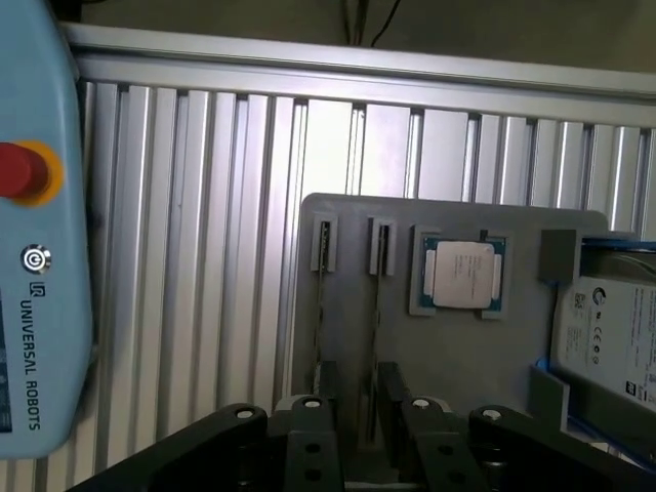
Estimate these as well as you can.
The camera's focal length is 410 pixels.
Q1. Which of the point at (229, 432) and the silver processor at (462, 275) is at the front, depth-wise?
A: the silver processor at (462, 275) B: the point at (229, 432)
A1. B

Q2. what is distance of the ram at (376, 318) to the camera
A: 26.7 cm B: 58.6 cm C: 128.3 cm D: 12.2 cm
A2. A

Q3. Please identify which of the blue pendant at (35, 206) and the point at (460, 172) is nearest the camera.
A: the point at (460, 172) B: the blue pendant at (35, 206)
A3. B

